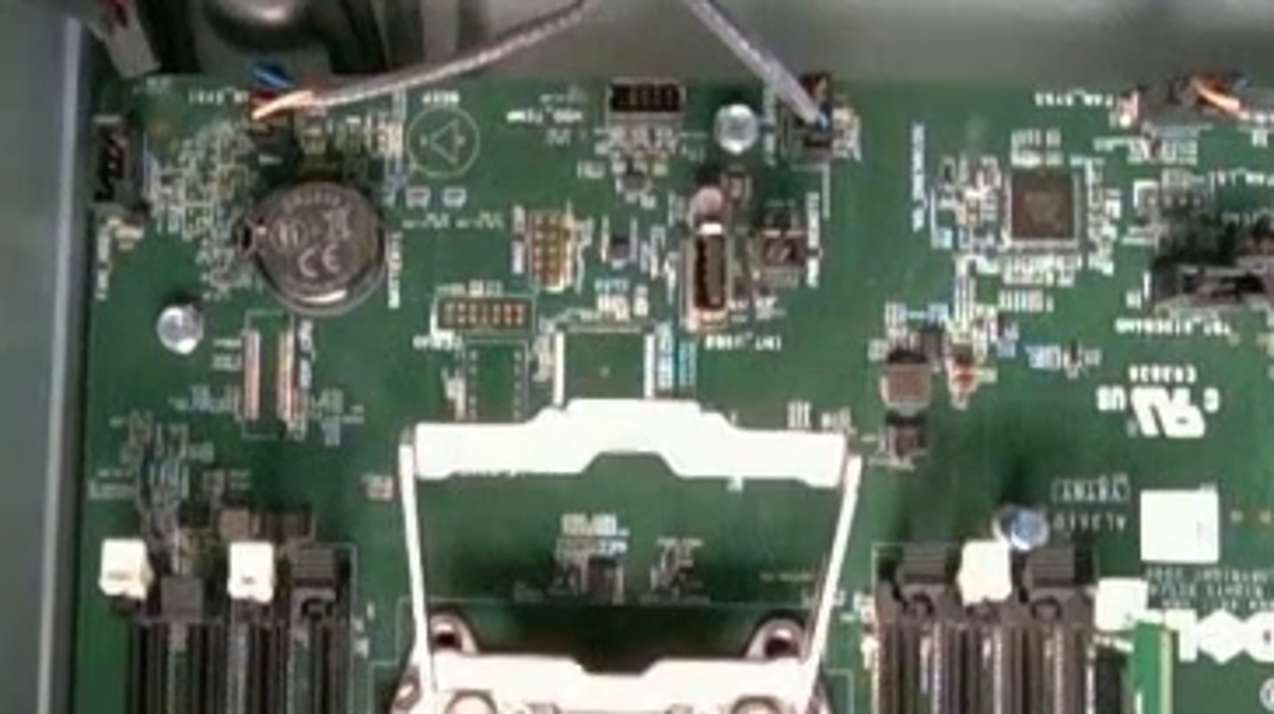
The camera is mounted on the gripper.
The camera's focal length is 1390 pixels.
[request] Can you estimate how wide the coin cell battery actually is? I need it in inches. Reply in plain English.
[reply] Roughly 0.9 inches.
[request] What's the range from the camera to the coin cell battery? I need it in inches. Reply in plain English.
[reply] That's 9.1 inches.
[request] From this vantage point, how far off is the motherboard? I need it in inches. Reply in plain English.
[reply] Roughly 9.1 inches.
